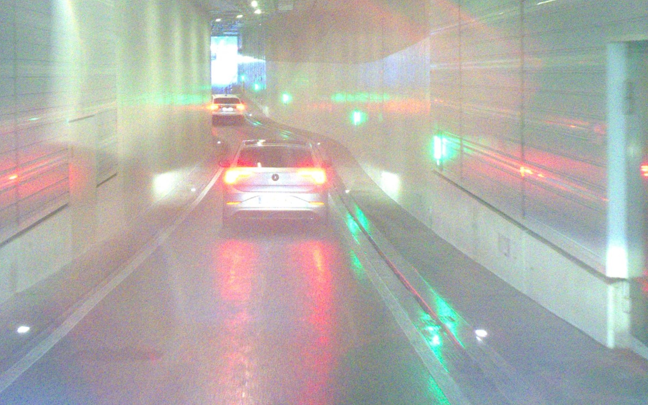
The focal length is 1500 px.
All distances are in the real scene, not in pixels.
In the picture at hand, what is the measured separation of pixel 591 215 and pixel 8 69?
5322 millimetres

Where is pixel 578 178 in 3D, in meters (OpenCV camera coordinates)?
(2.07, -0.20, 12.28)

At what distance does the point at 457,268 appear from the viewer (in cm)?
1779

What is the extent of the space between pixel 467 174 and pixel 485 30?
2.65 metres

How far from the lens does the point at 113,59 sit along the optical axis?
21107 millimetres

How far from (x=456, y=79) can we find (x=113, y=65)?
483 cm

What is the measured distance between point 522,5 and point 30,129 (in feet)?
16.4

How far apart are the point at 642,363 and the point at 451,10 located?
38.8 feet

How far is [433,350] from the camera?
11.5 metres

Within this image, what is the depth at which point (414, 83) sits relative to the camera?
28.5m

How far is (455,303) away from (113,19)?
8.57 metres

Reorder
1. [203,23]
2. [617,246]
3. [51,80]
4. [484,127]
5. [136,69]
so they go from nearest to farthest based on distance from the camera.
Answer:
[617,246] < [51,80] < [484,127] < [136,69] < [203,23]

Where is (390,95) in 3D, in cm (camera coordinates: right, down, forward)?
(161, -253, 3607)

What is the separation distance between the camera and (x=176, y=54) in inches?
1284

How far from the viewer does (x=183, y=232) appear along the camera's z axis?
2377cm

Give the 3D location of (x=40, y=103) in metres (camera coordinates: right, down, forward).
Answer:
(-2.83, -0.98, 14.99)

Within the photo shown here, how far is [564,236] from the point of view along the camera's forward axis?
42.6 feet

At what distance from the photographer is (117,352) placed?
11209mm

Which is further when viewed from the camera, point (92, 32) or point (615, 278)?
point (92, 32)

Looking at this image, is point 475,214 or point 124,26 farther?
point 124,26

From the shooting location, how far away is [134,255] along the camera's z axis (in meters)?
19.4

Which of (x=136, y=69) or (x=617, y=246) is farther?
(x=136, y=69)

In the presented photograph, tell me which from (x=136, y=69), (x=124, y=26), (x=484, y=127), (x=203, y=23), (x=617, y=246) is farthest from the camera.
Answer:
(x=203, y=23)
